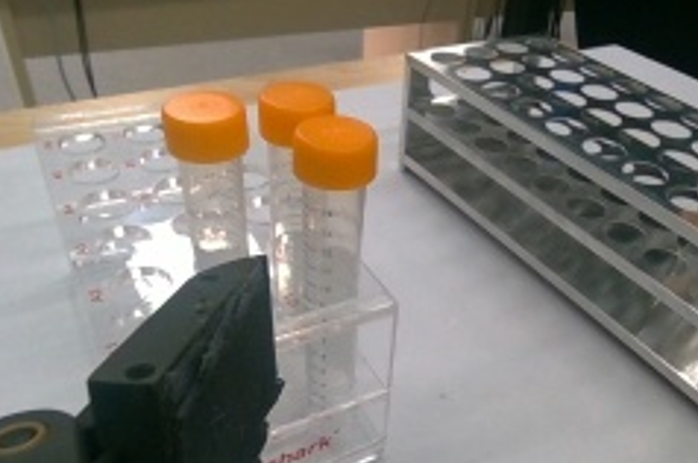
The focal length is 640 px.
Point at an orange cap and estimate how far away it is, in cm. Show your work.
Pixel: (200, 115)
Opposite edges: (165, 127), (247, 127)
Size in the image = 247 − 165 = 82 px
Physical size ≈ 1.9 cm
Depth = focal length × physical size / size in the image = 640 × 1.9 / 82 = 14.8 cm
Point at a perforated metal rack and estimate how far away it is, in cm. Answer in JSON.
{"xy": [558, 147], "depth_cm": 27.5}
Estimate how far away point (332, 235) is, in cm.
16.7
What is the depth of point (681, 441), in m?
0.246
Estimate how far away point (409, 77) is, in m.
0.353
